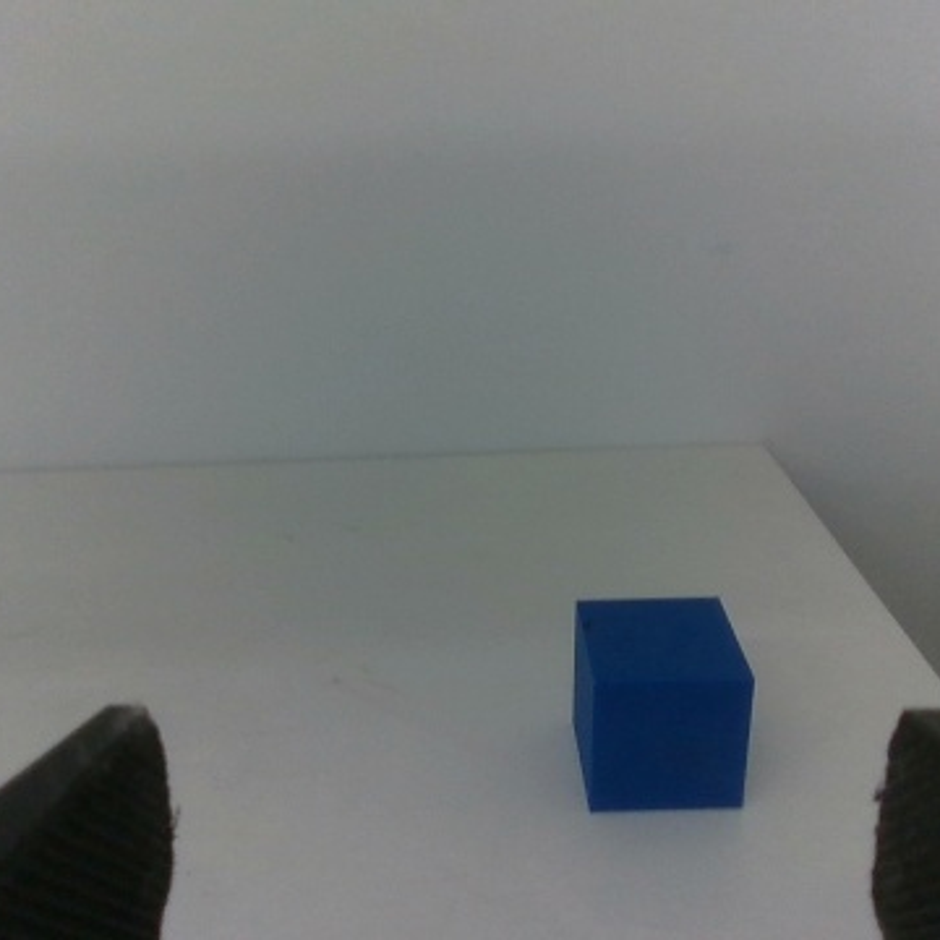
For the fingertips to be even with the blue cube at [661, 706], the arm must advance 21.8 cm.
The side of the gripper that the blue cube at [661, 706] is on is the right.
